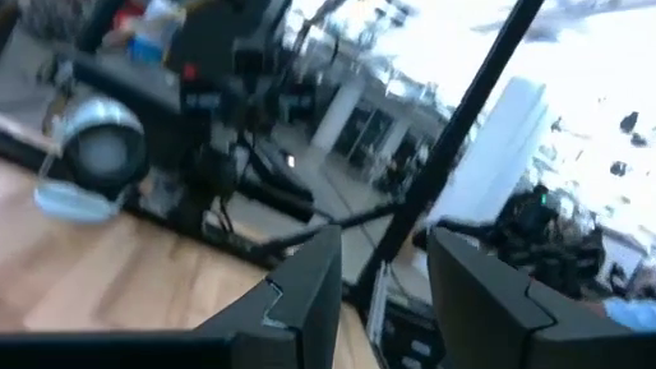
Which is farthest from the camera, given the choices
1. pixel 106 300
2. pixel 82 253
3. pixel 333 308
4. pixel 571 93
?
pixel 571 93

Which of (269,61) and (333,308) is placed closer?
(333,308)

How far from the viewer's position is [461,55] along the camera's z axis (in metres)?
4.460

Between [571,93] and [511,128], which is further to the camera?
[571,93]

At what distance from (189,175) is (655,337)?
0.723 metres

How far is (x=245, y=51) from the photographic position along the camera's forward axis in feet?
1.957

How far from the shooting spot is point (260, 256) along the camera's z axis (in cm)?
77.1

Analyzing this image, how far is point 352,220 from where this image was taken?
0.793 metres

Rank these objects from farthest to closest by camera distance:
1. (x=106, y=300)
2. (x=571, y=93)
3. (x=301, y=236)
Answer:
(x=571, y=93), (x=301, y=236), (x=106, y=300)

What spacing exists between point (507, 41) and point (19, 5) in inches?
146.73

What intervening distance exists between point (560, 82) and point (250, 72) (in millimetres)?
4526

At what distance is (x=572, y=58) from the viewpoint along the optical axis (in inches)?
160.49

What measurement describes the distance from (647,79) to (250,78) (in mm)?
4653

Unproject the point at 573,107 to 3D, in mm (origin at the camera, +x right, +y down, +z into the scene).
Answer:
(2613, -814, 4225)

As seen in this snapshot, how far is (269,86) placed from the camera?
598 mm

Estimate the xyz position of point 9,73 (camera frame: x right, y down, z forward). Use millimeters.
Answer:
(-2397, -840, 3180)

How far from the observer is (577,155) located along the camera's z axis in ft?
14.088

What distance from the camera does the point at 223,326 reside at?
0.060 m

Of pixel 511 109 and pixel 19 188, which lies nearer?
pixel 19 188

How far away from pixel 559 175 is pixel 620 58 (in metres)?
1.303

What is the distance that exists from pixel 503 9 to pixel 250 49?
447.5 centimetres

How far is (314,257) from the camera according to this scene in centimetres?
8.6

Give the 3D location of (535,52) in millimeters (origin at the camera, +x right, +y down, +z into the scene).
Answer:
(2187, -1387, 4197)
